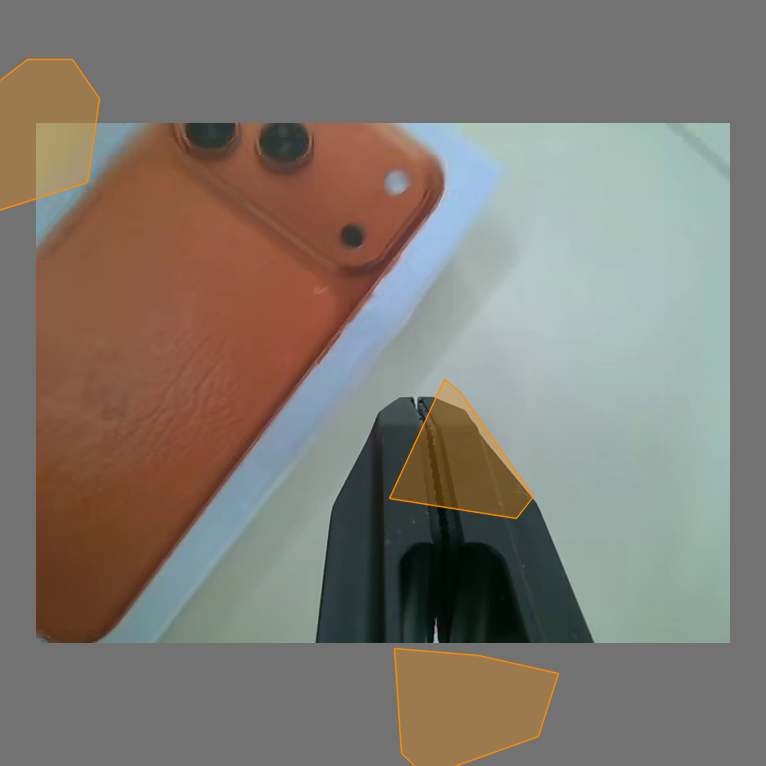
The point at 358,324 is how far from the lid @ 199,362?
roughly 4.4 centimeters
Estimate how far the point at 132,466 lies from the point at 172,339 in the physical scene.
I'd say 3.4 centimeters.
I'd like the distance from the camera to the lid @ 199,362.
Looks like 11.4 centimeters.
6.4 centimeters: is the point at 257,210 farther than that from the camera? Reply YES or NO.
YES
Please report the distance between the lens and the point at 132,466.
Maybe 10.8 centimeters.
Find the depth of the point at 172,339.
11.4 centimeters from the camera.
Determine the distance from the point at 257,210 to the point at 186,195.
Estimated: 2.0 centimeters.
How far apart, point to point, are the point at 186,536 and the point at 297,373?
Somewhere around 5.0 centimeters.
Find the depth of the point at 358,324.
It's 12.1 centimeters away.
